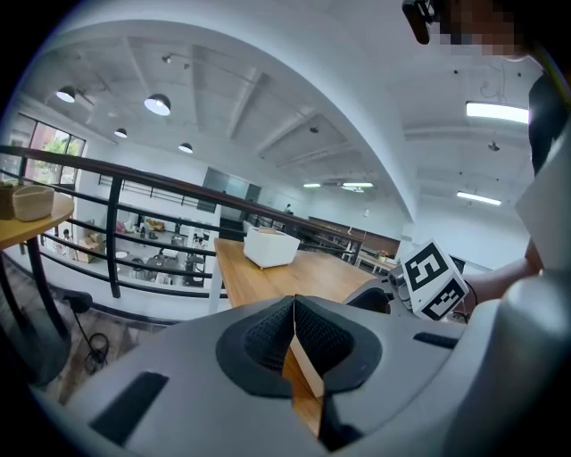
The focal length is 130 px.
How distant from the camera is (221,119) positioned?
11.842 feet

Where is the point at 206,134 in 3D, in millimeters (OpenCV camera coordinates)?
(-3374, -3880, 4353)

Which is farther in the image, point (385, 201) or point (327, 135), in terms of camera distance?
point (385, 201)

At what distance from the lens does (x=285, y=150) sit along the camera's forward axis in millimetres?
4796

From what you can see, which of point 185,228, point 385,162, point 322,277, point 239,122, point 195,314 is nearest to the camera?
point 322,277

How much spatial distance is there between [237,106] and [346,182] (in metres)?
4.551

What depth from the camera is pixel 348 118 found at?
1.118 m

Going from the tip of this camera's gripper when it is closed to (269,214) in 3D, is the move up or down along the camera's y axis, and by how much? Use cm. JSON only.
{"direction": "up", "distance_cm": 16.5}

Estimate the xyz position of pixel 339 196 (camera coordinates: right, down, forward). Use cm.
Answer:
(235.0, -151.3, 601.8)

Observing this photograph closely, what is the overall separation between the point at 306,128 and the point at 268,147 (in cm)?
209.0

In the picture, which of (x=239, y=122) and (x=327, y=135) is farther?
(x=239, y=122)

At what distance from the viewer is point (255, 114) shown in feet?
10.811

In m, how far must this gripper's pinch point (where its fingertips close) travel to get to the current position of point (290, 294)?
0.316

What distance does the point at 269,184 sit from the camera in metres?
6.406

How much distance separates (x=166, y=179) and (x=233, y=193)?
5.954m

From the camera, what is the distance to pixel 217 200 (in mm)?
784

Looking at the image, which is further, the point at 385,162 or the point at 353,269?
the point at 385,162

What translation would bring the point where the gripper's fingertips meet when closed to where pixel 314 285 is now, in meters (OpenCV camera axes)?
(0.091, 0.166, 0.392)

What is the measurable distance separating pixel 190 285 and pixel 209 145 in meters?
5.243

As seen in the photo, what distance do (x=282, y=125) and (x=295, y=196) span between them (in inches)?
141.58

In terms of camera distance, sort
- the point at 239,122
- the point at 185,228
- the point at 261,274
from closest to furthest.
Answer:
the point at 261,274 < the point at 239,122 < the point at 185,228

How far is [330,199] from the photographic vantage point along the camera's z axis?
246.07 inches

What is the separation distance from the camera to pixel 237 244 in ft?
2.195

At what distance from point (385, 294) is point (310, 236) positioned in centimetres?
301.5

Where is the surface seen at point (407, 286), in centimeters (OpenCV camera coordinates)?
(16.6, 8.2, 14.6)

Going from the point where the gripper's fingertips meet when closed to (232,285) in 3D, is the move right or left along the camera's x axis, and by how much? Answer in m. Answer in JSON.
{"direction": "left", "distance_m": 0.163}

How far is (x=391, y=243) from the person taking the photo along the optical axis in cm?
427.1
